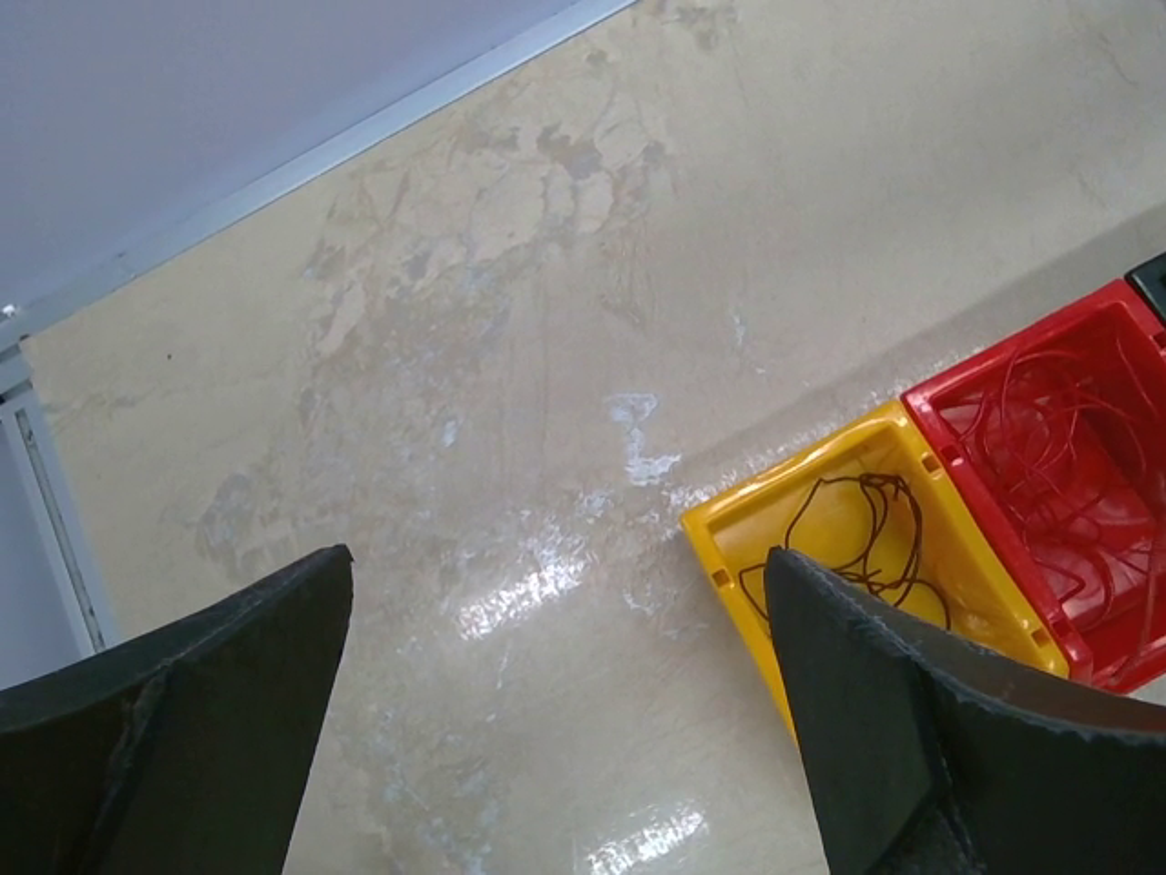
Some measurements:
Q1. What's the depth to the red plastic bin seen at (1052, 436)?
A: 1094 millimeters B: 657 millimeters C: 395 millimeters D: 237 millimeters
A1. C

